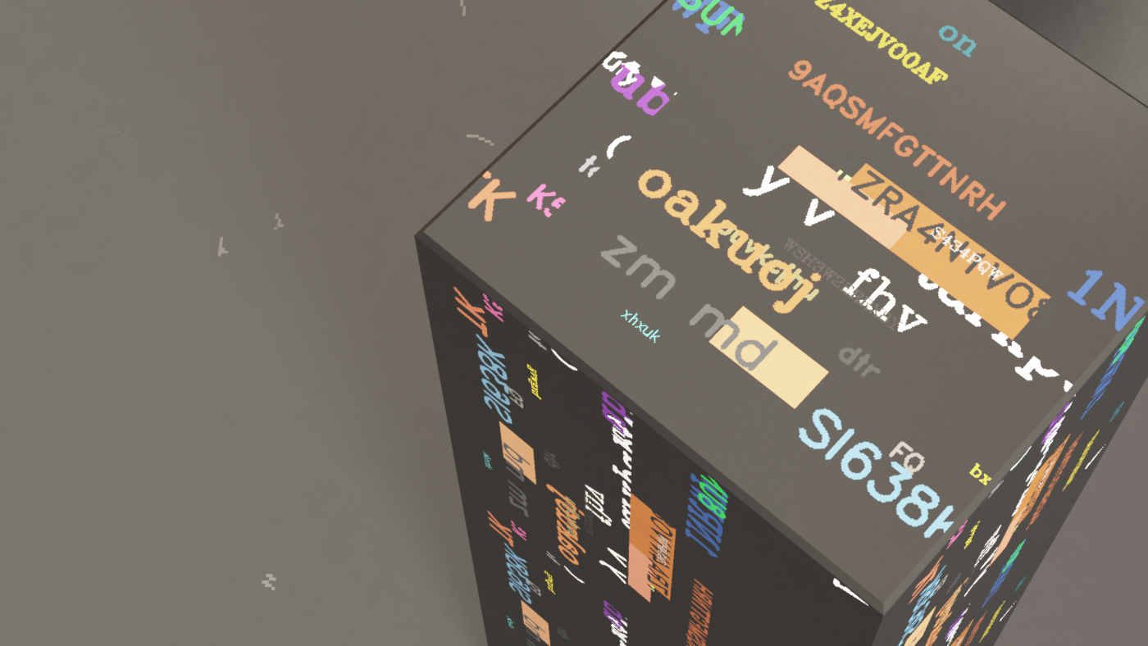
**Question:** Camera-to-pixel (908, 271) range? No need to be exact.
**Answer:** 0.23 m

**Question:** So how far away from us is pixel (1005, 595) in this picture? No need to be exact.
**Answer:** 0.34 m

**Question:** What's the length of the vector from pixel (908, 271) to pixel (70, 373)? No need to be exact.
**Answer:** 0.26 m

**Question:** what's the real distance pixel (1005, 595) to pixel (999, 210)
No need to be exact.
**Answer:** 0.12 m

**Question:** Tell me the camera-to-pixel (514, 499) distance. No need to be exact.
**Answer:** 0.29 m

